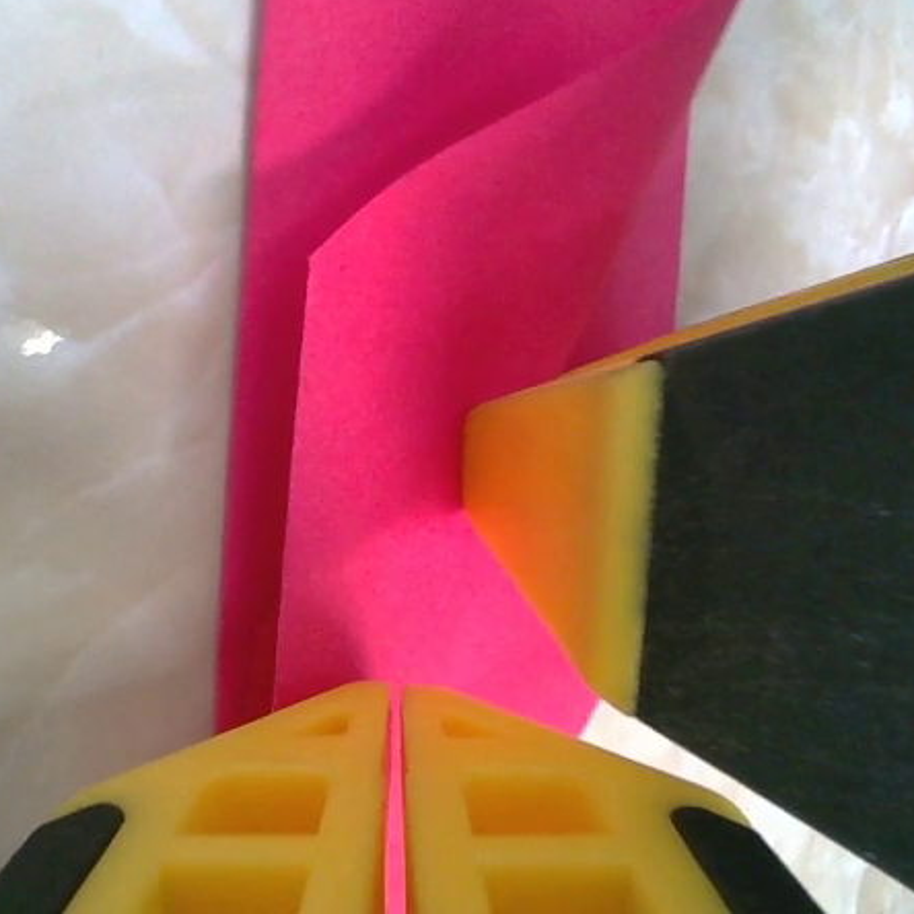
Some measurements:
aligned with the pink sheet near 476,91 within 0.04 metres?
No
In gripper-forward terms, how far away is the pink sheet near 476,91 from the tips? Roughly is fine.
About 2 inches
